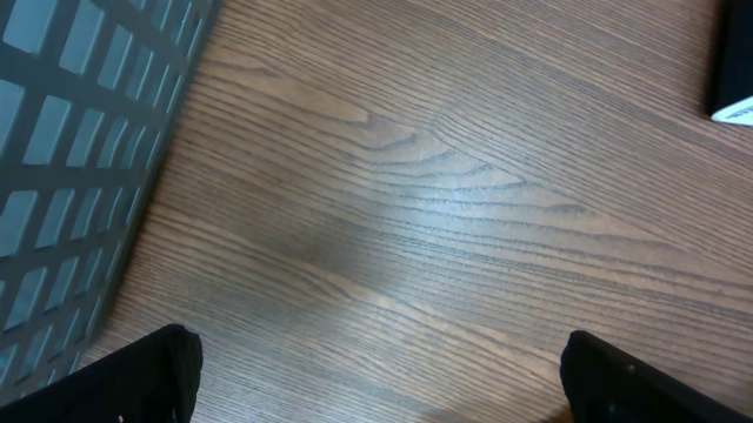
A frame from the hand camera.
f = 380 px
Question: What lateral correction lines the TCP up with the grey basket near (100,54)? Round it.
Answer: Just about 11 centimeters to the left.

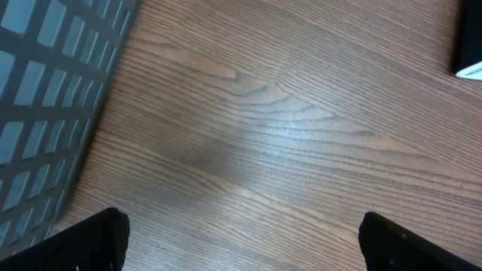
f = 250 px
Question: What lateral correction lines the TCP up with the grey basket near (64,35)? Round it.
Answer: Just about 11 centimeters to the left.

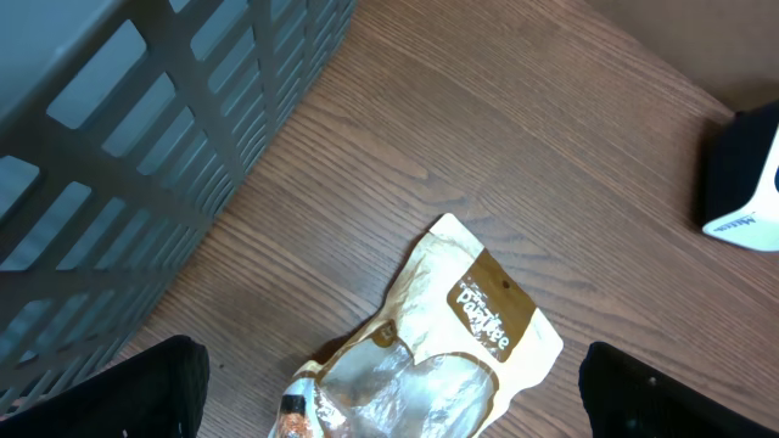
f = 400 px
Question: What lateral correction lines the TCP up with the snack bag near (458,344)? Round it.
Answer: Just about 5 centimeters to the right.

